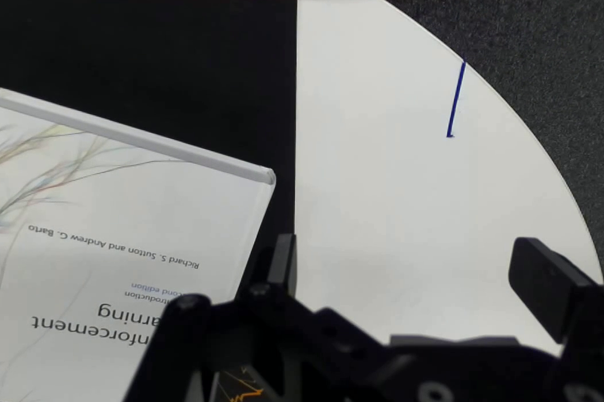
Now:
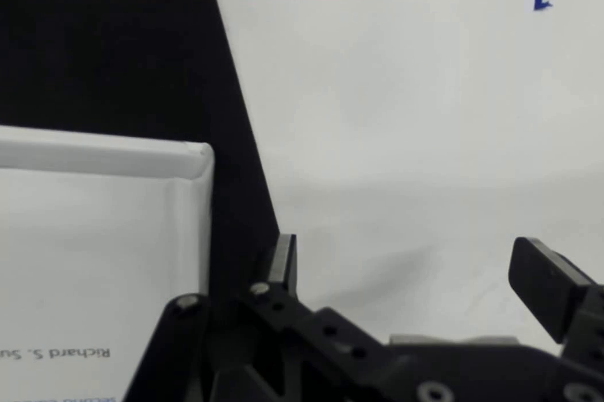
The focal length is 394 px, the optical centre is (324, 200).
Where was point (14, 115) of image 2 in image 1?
[183, 136]
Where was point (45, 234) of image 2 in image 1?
[195, 196]
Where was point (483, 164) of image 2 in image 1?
[413, 209]
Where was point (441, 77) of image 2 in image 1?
[396, 159]
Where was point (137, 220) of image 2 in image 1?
[238, 198]
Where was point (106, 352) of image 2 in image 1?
[197, 266]
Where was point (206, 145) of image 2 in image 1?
[271, 169]
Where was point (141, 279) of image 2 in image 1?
[229, 229]
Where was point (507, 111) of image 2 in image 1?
[428, 183]
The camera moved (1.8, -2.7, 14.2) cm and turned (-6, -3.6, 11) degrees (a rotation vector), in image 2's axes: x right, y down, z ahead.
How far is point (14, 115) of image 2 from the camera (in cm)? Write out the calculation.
Match in image 1: (183, 136)
Lens distortion: small
With the camera's turn undone = (183, 136) rotated by (6, 3.6, -11) degrees = (194, 121)
Parallax in x = 194 - 14 = 180 px
Pixels from centre = 194 - 324 = -130 px
Depth = (focal length × move right - pixels from centre × move ahead) / parallax = (394 × 1.8 - (-130) × 14.2) / 180 = (709.2 - (-1846)) / 180 = 2555.2 / 180 = 14.2 cm
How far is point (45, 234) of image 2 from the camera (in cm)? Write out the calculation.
Match in image 1: (195, 196)
Lens distortion: small
With the camera's turn undone = (195, 196) rotated by (6, 3.6, -11) degrees = (219, 177)
Parallax in x = 219 - 45 = 174 px
Pixels from centre = 219 - 324 = -105 px
Depth = (focal length × move right - pixels from centre × move ahead) / parallax = (394 × 1.8 - (-105) × 14.2) / 174 = (709.2 - (-1491)) / 174 = 2200.2 / 174 = 12.6 cm
